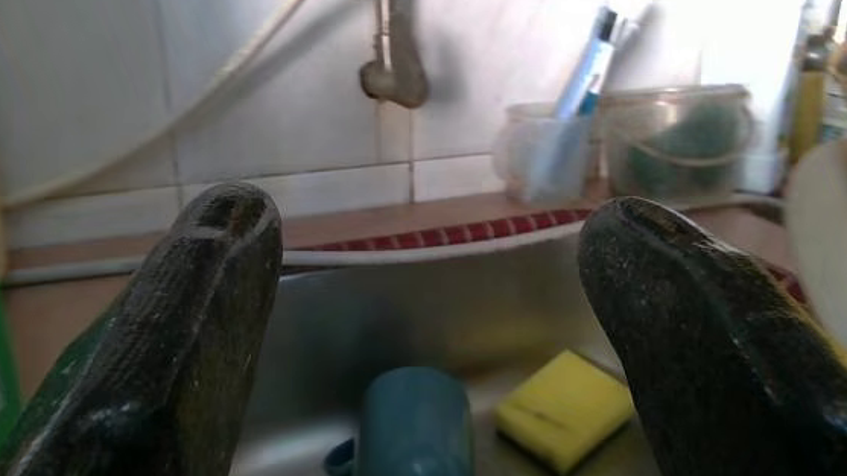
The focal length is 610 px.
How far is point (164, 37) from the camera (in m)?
0.429
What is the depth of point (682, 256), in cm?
7.7
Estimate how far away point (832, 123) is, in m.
0.616
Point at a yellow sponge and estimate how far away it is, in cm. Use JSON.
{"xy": [563, 409], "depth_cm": 45.0}
